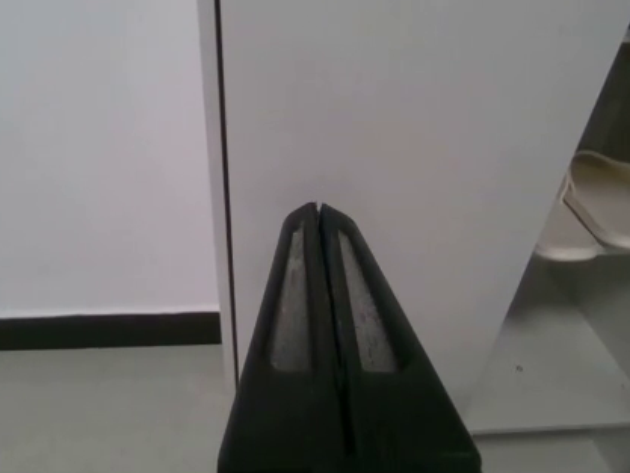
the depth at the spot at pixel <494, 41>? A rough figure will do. roughly 27 cm
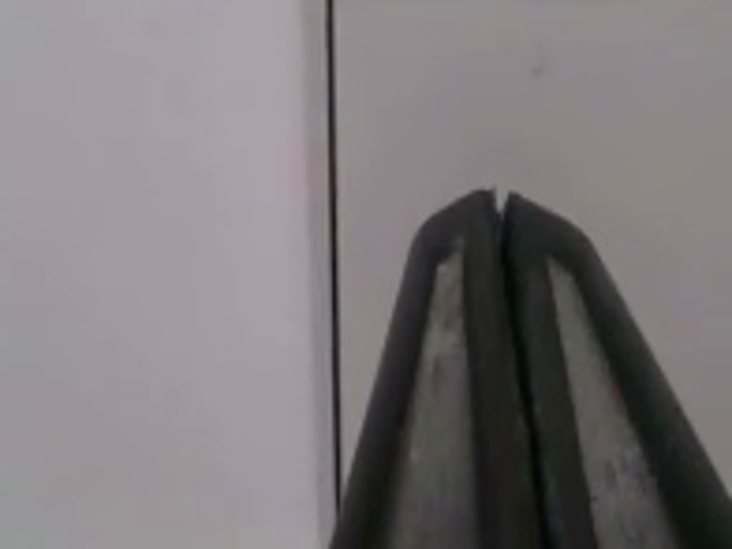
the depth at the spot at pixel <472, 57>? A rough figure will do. roughly 44 cm
